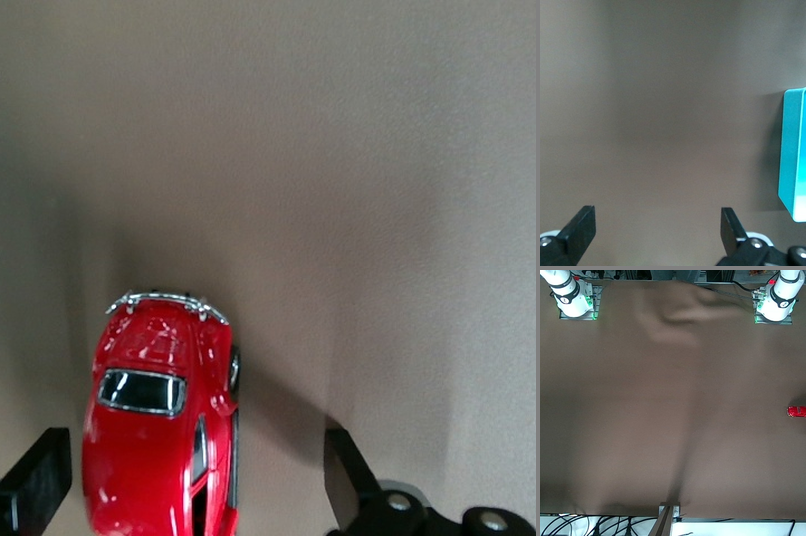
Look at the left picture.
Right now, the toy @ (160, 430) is 0.048 meters from the gripper tips.
